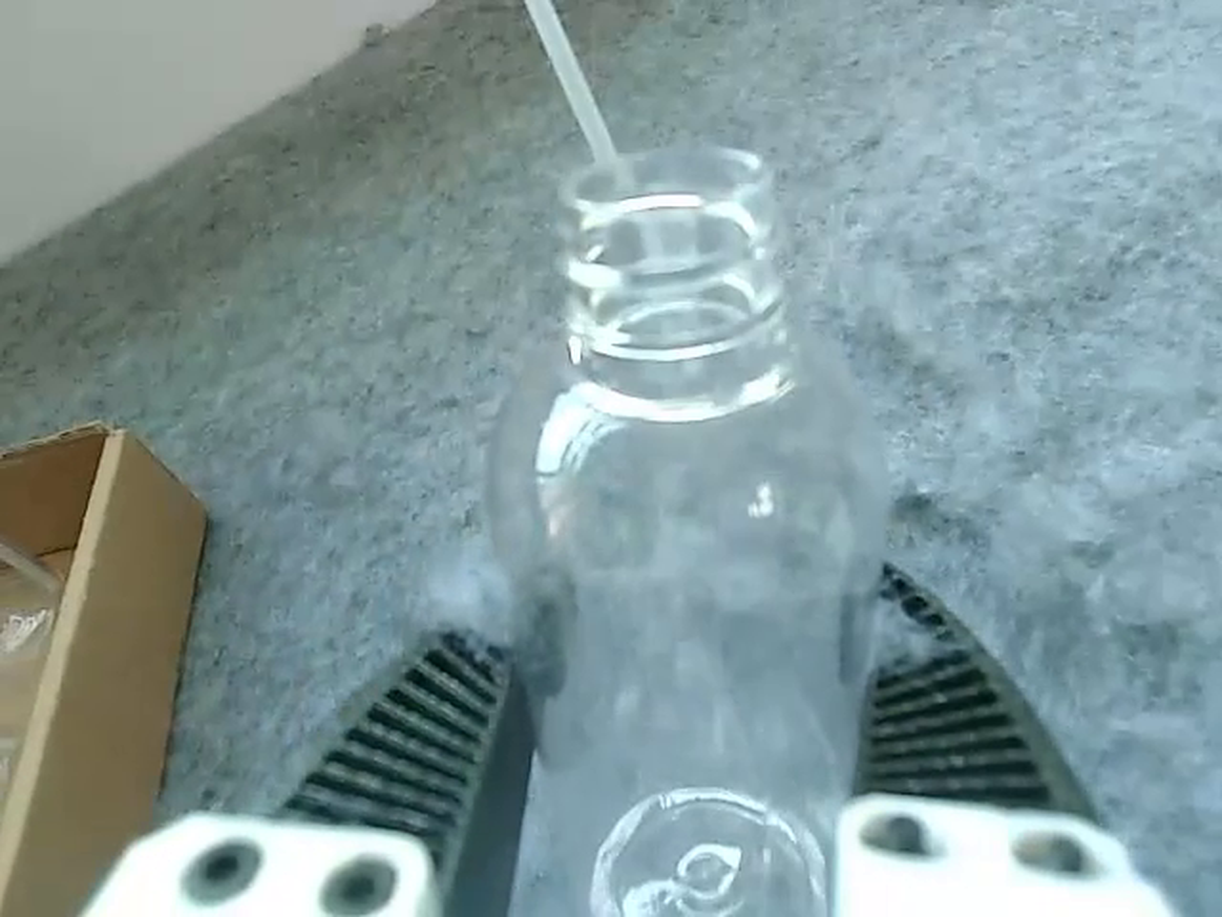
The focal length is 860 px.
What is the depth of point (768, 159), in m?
0.296
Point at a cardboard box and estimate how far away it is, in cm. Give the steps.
Pixel: (121, 650)
Opposite edges: (102, 426), (102, 875)
Apparent size = 875 − 426 = 449 px
Actual size ≈ 10.9 cm
Distance = focal length × actual size / apparent size = 860 × 10.9 / 449 = 20.9 cm
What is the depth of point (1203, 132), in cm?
25.7
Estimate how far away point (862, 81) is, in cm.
30.9
